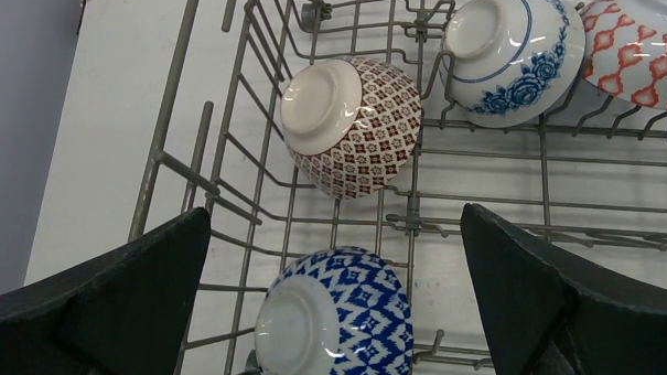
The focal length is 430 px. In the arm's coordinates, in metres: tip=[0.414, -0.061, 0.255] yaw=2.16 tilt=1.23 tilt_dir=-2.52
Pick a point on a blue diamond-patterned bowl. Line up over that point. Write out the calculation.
Blue diamond-patterned bowl: at (332, 324)
Going straight down, the gripper lands at: (363, 258)
Error right in the picture ~ -0.017 m
Error up in the picture ~ -0.038 m
Picture right, in the arm's axes = (cos(yaw), sin(yaw)) = (cos(2.16), sin(2.16)) = (-0.556, 0.831)
Picture up, in the arm's axes = (-sin(yaw), cos(yaw)) = (-0.831, -0.556)
Move = error right * picture right + error up * picture up = -0.017 * (-0.556, 0.831) + (-0.038) * (-0.831, -0.556) = (0.041, 0.007) m
Goal = tip + move = (0.414, -0.061) + (0.041, 0.007) = (0.455, -0.054) m
Distance to move = sqrt(0.041**2 + 0.007**2) = 0.042 m
Lined up to begin with (within 0.02 m)? 0.042 >= 0.02, so no
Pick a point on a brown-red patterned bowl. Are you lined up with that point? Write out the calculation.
Brown-red patterned bowl: at (351, 126)
Going straight down, the gripper lands at: (363, 258)
Error right in the picture ~ -0.004 m
Error up in the picture ~ 0.070 m
Picture right, in the arm's axes = (cos(yaw), sin(yaw)) = (cos(2.16), sin(2.16)) = (-0.556, 0.831)
Picture up, in the arm's axes = (-sin(yaw), cos(yaw)) = (-0.831, -0.556)
Move = error right * picture right + error up * picture up = -0.004 * (-0.556, 0.831) + 0.070 * (-0.831, -0.556) = (-0.056, -0.042) m
Goal = tip + move = (0.414, -0.061) + (-0.056, -0.042) = (0.358, -0.103) m
Distance to move = sqrt((-0.056)**2 + (-0.042)**2) = 0.070 m
Lined up (within 0.02 m)? 0.070 >= 0.02, so no
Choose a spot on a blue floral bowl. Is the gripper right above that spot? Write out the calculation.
Blue floral bowl: at (513, 54)
Going straight down, the gripper lands at: (363, 258)
Error right in the picture ~ 0.106 m
Error up in the picture ~ 0.136 m
Picture right, in the arm's axes = (cos(yaw), sin(yaw)) = (cos(2.16), sin(2.16)) = (-0.556, 0.831)
Picture up, in the arm's axes = (-sin(yaw), cos(yaw)) = (-0.831, -0.556)
Move = error right * picture right + error up * picture up = 0.106 * (-0.556, 0.831) + 0.136 * (-0.831, -0.556) = (-0.172, 0.012) m
Goal = tip + move = (0.414, -0.061) + (-0.172, 0.012) = (0.242, -0.049) m
Distance to move = sqrt((-0.172)**2 + 0.012**2) = 0.172 m
Lined up (within 0.02 m)? 0.172 >= 0.02, so no
